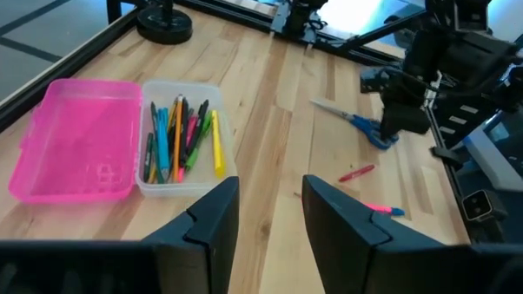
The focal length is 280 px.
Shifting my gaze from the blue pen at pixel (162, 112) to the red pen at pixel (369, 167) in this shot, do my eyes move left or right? right
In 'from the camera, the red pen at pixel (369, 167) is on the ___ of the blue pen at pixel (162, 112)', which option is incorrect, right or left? left
